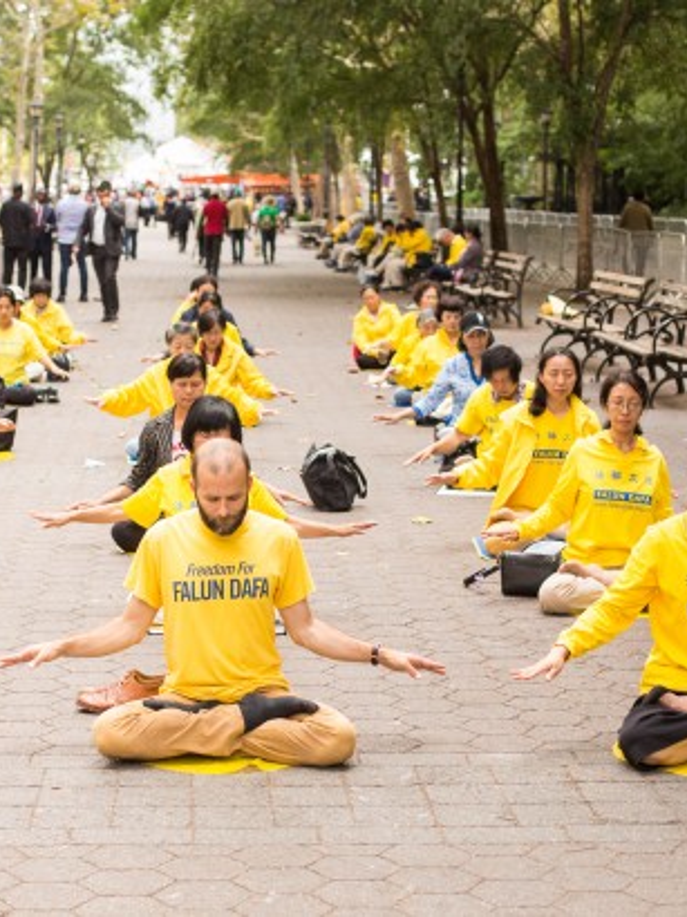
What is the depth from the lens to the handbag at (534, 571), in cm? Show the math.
Edges: (498, 563), (560, 563)
Actual span parallel to the image plane ≈ 31.9 cm
Span in the image = 560 - 498 = 62 px
Focal length ≈ 2080 px
Distance from the camera = focal length * actual span / span in the image = 2080 * 31.9 / 62 = 1070.2 cm
